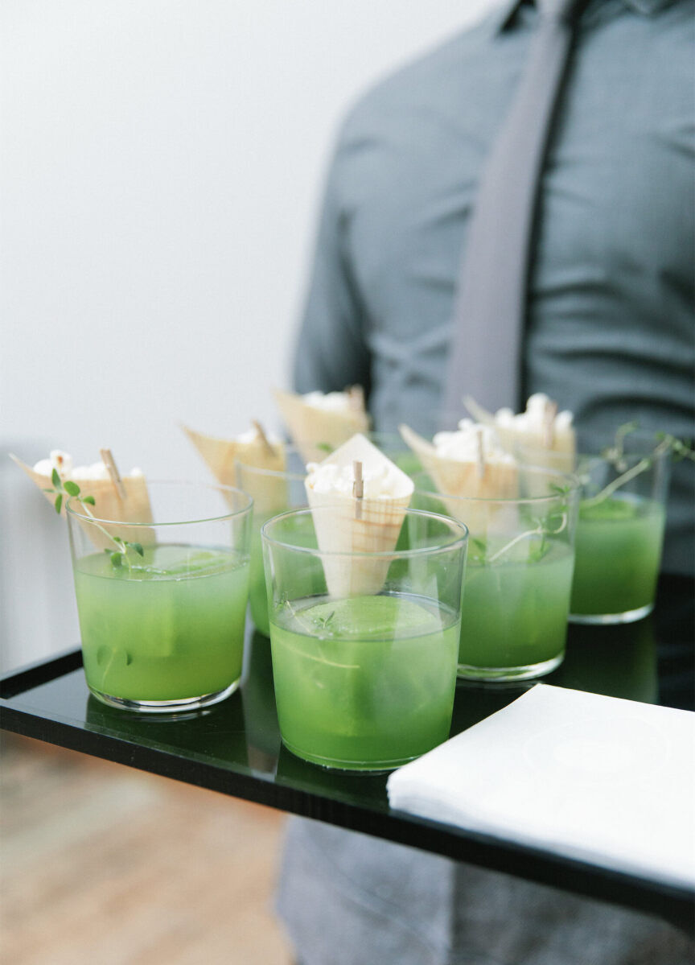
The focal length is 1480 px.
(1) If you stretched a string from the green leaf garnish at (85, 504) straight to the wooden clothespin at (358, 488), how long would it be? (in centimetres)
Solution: 12.7
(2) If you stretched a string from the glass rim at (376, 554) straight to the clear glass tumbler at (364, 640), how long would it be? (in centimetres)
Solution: 3.3
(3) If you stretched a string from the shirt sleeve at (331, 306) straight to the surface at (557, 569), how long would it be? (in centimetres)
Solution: 58.2
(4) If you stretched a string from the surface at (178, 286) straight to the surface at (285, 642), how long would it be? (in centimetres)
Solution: 109.7
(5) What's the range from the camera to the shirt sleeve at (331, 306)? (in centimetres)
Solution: 120.4
